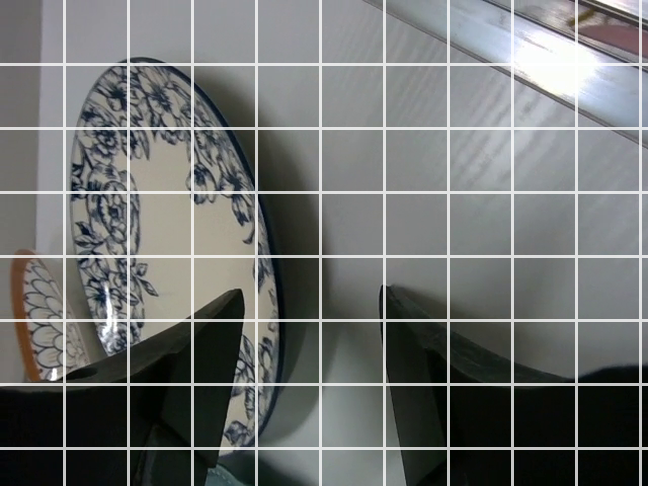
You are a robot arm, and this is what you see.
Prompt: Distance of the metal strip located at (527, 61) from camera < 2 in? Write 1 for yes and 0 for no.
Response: 0

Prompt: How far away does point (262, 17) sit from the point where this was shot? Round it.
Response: About 7 in.

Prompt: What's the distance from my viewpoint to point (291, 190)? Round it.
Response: About 7 in.

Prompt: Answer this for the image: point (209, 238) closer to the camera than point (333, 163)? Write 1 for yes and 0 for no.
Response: 0

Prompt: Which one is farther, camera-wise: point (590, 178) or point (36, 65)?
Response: Point (36, 65).

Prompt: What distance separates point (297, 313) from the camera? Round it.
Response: About 7 in.

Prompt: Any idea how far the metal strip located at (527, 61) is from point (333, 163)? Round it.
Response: About 3 in.

